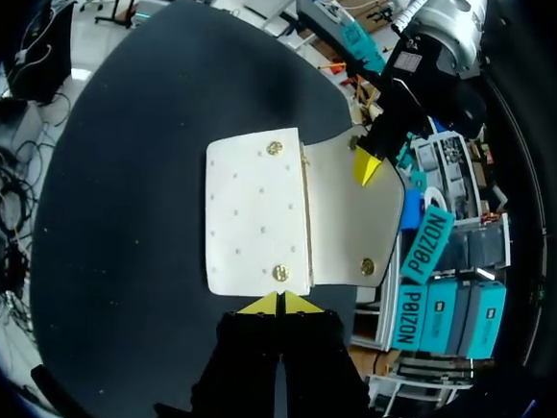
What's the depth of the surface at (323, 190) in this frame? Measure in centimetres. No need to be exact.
25

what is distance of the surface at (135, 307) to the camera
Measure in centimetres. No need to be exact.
19

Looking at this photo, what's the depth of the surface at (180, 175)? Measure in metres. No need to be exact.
0.26

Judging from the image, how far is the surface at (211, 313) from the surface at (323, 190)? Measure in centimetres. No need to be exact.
23

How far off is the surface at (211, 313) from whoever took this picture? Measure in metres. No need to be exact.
0.25

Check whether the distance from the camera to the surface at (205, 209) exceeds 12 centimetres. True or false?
True.

